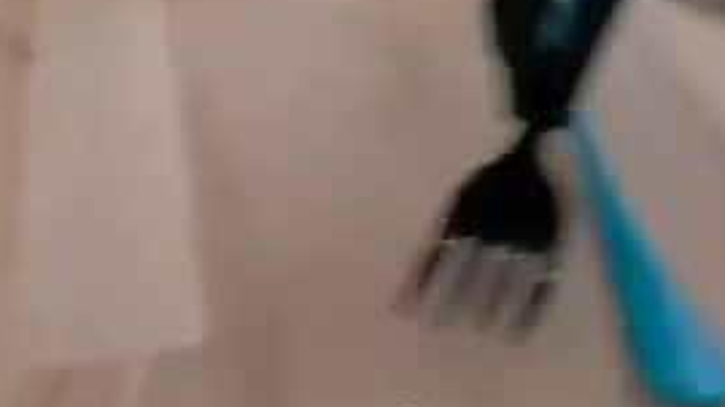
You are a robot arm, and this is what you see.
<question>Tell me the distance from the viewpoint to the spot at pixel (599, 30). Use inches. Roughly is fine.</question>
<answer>8 inches</answer>
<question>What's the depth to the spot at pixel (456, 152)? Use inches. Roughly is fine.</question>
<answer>9 inches</answer>
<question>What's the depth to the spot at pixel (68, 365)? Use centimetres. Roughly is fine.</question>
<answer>18 centimetres</answer>
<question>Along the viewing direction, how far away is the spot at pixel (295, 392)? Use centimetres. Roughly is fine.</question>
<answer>18 centimetres</answer>
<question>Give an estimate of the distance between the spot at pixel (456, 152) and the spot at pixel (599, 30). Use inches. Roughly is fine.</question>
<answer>2 inches</answer>
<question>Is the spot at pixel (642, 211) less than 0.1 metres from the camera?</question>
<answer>no</answer>
